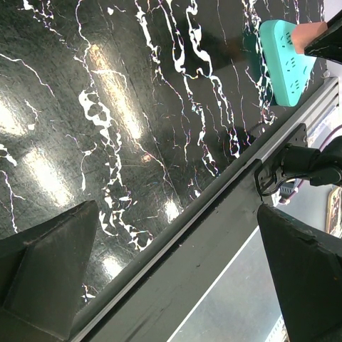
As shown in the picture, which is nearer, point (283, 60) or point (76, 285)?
point (76, 285)

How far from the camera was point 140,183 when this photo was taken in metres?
0.335

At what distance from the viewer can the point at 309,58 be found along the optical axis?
0.475 meters

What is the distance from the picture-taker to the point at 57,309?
0.336ft

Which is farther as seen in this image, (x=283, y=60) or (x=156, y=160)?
(x=283, y=60)

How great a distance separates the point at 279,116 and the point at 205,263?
310 millimetres

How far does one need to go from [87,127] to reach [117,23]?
10.8 centimetres

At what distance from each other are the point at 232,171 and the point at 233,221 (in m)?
0.088

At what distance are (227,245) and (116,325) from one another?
0.224 metres

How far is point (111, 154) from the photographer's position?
303mm

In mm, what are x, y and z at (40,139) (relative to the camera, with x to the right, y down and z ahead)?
(-117, -28, 253)

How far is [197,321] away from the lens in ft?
1.515

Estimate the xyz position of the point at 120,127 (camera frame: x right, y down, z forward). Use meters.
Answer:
(-0.055, -0.047, 0.304)

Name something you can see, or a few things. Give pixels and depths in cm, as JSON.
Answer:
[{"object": "strip", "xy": [281, 63], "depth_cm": 44.6}]

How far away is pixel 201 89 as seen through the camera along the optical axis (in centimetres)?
37.5

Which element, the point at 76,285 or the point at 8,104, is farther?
the point at 8,104

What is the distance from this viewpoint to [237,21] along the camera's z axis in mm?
399

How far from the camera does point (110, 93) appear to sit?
290 millimetres
